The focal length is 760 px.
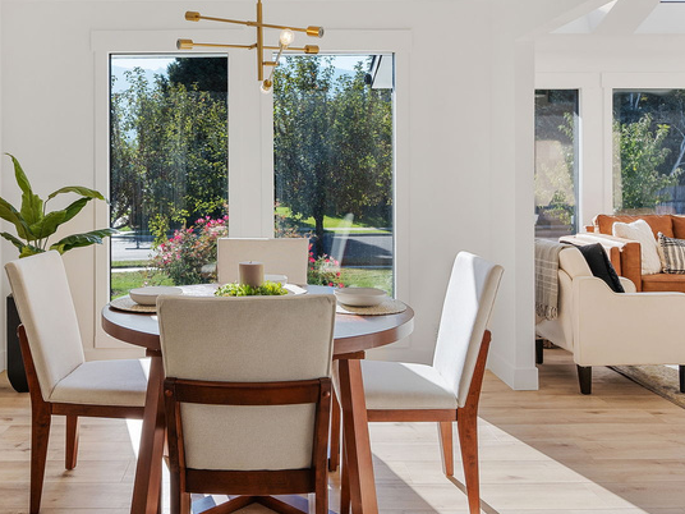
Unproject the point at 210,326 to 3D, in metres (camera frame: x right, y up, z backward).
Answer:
(-0.35, -0.18, -1.99)

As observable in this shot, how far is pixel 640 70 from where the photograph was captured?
7229 millimetres

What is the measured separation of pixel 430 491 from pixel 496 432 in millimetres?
822

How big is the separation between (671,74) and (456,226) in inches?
139

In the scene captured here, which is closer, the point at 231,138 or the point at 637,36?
the point at 231,138

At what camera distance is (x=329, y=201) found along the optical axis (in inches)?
197

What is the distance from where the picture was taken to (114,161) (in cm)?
481

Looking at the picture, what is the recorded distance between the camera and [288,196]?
496 centimetres

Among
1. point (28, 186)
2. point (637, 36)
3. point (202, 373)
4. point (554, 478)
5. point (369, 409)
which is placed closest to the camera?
point (202, 373)

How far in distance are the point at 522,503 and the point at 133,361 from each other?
5.16 ft

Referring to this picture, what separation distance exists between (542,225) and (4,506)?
555 cm

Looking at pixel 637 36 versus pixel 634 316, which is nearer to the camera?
pixel 634 316

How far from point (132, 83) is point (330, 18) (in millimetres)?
1349

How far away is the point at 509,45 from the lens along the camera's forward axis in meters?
4.54

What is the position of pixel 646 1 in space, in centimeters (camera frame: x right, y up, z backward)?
(227, 194, -595)

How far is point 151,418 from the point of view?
2541 millimetres

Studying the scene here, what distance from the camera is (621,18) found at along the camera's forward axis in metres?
6.23

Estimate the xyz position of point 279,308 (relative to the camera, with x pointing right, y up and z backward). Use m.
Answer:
(-0.17, -0.13, -2.00)

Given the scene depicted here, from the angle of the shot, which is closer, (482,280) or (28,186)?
(482,280)

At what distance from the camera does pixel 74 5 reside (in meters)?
4.60

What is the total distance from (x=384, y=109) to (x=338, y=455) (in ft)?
8.16

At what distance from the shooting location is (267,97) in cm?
484

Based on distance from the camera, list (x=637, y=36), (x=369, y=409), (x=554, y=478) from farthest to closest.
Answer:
(x=637, y=36)
(x=554, y=478)
(x=369, y=409)
